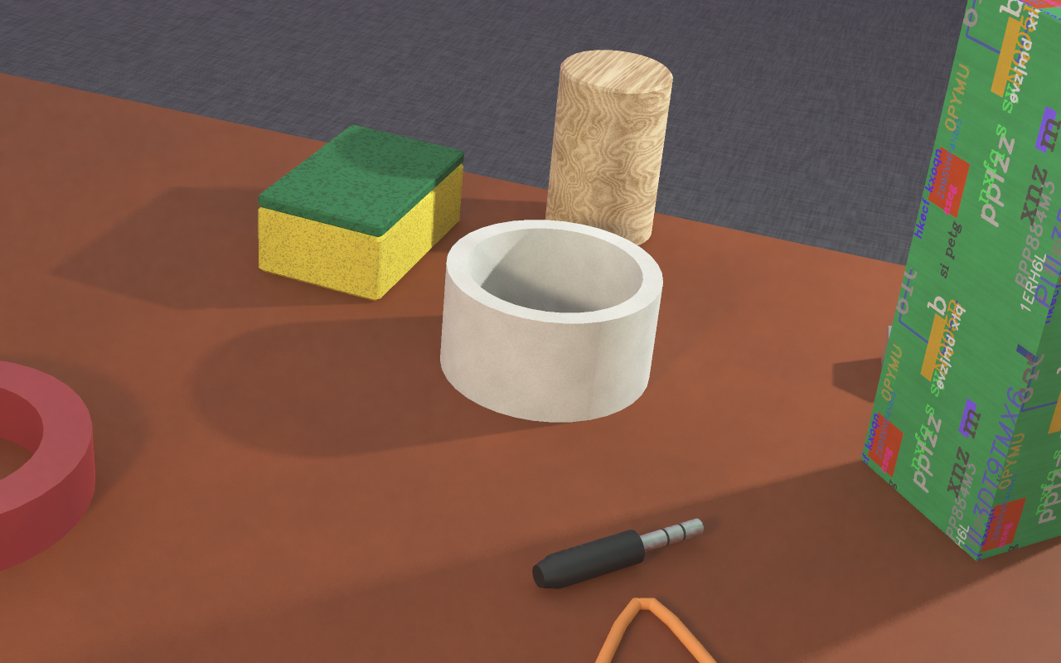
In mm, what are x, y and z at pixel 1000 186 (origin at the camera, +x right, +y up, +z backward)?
(166, 51, -554)

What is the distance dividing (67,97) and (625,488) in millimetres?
462

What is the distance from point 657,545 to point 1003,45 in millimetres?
216

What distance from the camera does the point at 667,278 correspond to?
2.548ft

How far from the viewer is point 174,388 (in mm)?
655

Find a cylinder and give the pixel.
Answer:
(608,142)

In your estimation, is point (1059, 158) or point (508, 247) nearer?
point (1059, 158)

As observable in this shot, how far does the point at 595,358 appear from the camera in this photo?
0.646 m

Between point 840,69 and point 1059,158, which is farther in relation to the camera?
point 840,69

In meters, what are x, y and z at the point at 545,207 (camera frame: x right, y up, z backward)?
(0.008, 0.066, -0.835)

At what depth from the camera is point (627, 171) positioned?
2.540 ft

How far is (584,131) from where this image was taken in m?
0.766

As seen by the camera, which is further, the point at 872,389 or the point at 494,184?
the point at 494,184

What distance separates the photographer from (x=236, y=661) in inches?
20.40

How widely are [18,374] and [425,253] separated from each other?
226mm

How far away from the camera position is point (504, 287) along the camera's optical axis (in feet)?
2.345

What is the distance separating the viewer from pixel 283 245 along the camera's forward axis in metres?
0.735

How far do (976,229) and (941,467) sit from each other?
0.319 ft
